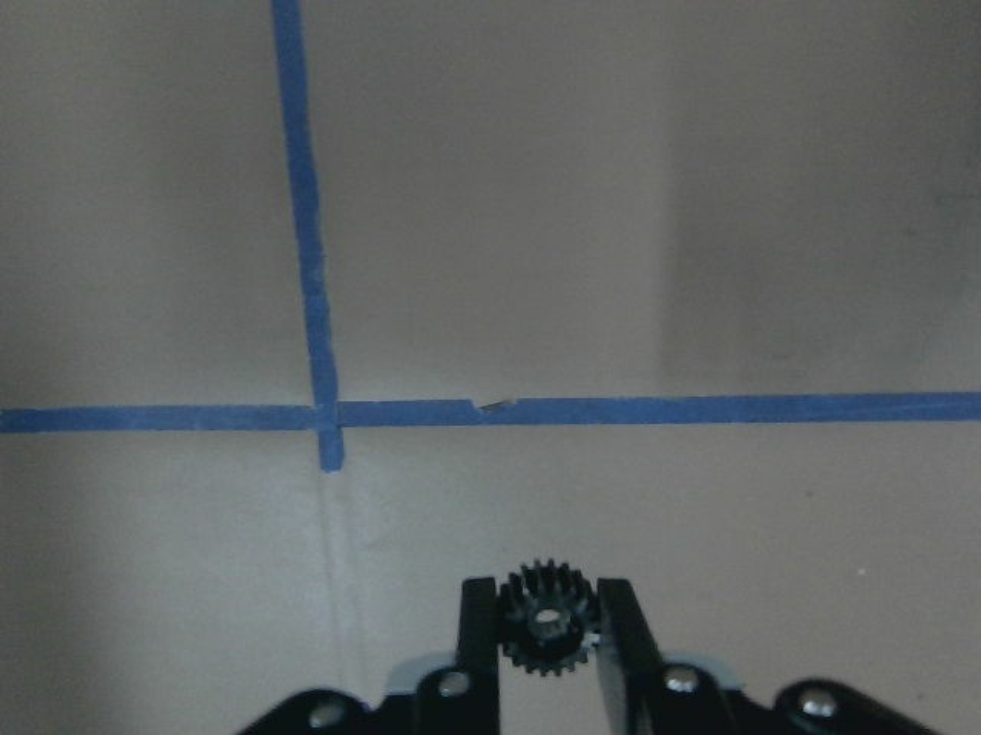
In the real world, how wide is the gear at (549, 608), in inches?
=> 0.7
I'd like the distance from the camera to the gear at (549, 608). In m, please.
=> 0.144
